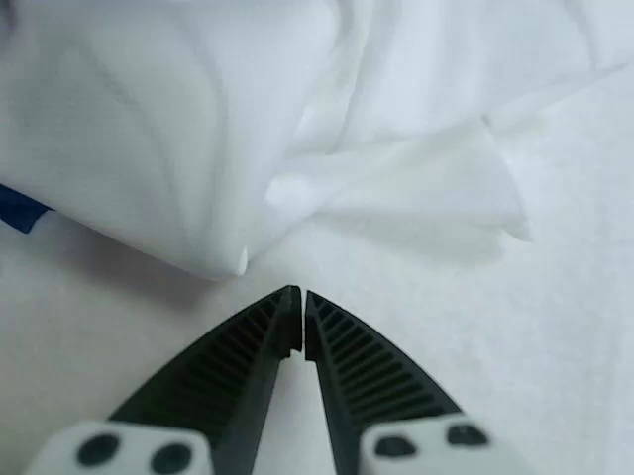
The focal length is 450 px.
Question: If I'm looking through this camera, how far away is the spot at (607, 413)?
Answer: approx. 13.2 cm

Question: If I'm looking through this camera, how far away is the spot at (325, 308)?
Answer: approx. 11.9 cm

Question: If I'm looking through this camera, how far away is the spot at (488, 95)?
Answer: approx. 14.1 cm

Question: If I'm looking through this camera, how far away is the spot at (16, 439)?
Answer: approx. 12.9 cm

